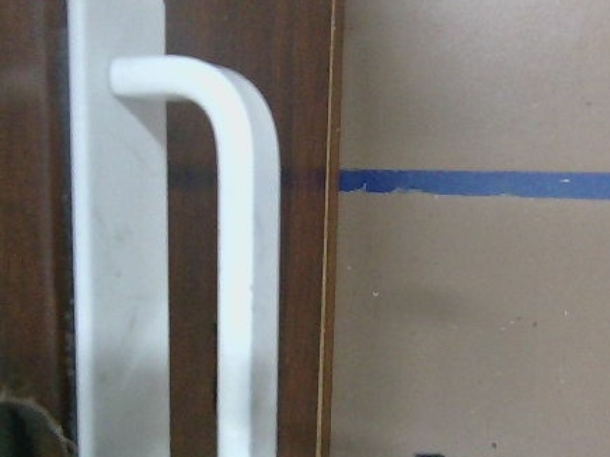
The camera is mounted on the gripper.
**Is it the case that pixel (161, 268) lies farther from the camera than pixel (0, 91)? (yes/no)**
Yes.

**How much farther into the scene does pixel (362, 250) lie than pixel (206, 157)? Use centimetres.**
About 11.3 centimeters.

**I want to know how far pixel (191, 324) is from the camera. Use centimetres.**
About 17.2 centimeters.

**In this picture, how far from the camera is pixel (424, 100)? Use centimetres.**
About 26.8 centimeters.

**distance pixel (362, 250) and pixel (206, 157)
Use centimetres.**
About 12.7 centimeters.

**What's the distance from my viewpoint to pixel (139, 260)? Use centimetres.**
About 14.3 centimeters.

